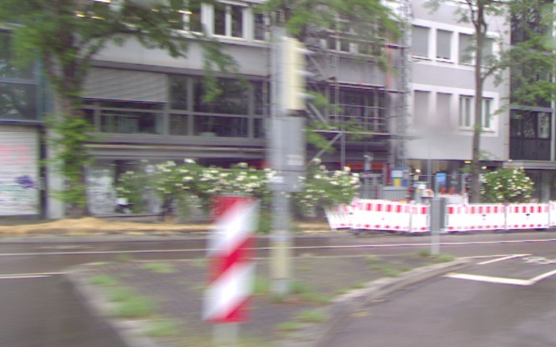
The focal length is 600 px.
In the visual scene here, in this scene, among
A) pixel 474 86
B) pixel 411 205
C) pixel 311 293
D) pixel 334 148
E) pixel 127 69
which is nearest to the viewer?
pixel 311 293

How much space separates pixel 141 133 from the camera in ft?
76.7

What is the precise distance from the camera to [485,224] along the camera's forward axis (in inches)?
881

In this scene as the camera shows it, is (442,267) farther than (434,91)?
No

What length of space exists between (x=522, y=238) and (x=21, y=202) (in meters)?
18.7

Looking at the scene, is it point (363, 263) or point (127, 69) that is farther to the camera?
point (127, 69)

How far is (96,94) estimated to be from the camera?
22.6 metres

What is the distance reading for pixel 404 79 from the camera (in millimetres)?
29140

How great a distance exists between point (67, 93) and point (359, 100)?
62.5ft

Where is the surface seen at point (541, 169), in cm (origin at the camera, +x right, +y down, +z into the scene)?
(1574, -23, 3470)

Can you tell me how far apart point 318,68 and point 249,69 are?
2.96m

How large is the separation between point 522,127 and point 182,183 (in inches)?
1170

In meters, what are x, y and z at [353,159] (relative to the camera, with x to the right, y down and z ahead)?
(3.59, -0.65, 28.18)

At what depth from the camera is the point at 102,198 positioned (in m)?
23.3

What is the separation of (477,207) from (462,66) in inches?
440

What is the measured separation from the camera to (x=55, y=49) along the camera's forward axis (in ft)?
58.1

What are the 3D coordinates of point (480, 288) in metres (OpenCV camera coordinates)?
(3.13, 1.70, 9.01)

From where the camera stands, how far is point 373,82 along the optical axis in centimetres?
2628

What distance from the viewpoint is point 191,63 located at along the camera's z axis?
24.4m

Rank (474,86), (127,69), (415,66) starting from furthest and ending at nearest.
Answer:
(415,66) → (474,86) → (127,69)

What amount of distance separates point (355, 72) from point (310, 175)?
838 centimetres

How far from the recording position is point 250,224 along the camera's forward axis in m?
4.89
